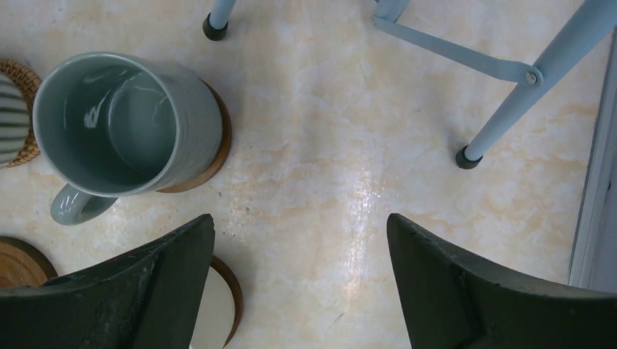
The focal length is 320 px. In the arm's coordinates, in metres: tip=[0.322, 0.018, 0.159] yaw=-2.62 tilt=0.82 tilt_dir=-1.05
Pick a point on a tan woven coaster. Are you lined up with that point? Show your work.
Tan woven coaster: at (26, 80)
Spot straight below the gripper: (303, 191)
Gap right in the picture ≈ -0.245 m
Gap up in the picture ≈ 0.099 m
Picture right, in the arm's axes = (cos(yaw), sin(yaw)) = (cos(-2.62), sin(-2.62)) = (-0.867, -0.498)
Picture up, in the arm's axes = (-sin(yaw), cos(yaw)) = (0.498, -0.867)
Move = gap right × picture right + gap up × picture up = -0.245 × (-0.867, -0.498) + 0.099 × (0.498, -0.867) = (0.262, 0.036) m
New position = tip + move = (0.322, 0.018) + (0.262, 0.036) = (0.584, 0.054) m
Distance to move = √(0.262² + 0.036²) = 0.264 m
Lined up (within 0.02 m)? 0.264 ≥ 0.02, so no
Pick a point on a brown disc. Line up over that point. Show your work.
Brown disc: at (26, 269)
Spot straight below the gripper: (303, 191)
Gap right in the picture ≈ -0.256 m
Gap up in the picture ≈ -0.073 m
Picture right, in the arm's axes = (cos(yaw), sin(yaw)) = (cos(-2.62), sin(-2.62)) = (-0.867, -0.498)
Picture up, in the arm's axes = (-sin(yaw), cos(yaw)) = (0.498, -0.867)
Move = gap right × picture right + gap up × picture up = -0.256 × (-0.867, -0.498) + (-0.073) × (0.498, -0.867) = (0.186, 0.191) m
New position = tip + move = (0.322, 0.018) + (0.186, 0.191) = (0.508, 0.209) m
Distance to move = √(0.186² + 0.191²) = 0.267 m
Lined up to begin with (within 0.02 m)? 0.267 ≥ 0.02, so no
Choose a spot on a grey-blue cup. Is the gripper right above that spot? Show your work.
Grey-blue cup: at (127, 113)
Spot straight below the gripper: (303, 191)
Gap right in the picture ≈ -0.150 m
Gap up in the picture ≈ 0.069 m
Picture right, in the arm's axes = (cos(yaw), sin(yaw)) = (cos(-2.62), sin(-2.62)) = (-0.867, -0.498)
Picture up, in the arm's axes = (-sin(yaw), cos(yaw)) = (0.498, -0.867)
Move = gap right × picture right + gap up × picture up = -0.150 × (-0.867, -0.498) + 0.069 × (0.498, -0.867) = (0.164, 0.015) m
New position = tip + move = (0.322, 0.018) + (0.164, 0.015) = (0.486, 0.033) m
Distance to move = √(0.164² + 0.015²) = 0.165 m
Lined up (within 0.02 m)? 0.165 ≥ 0.02, so no
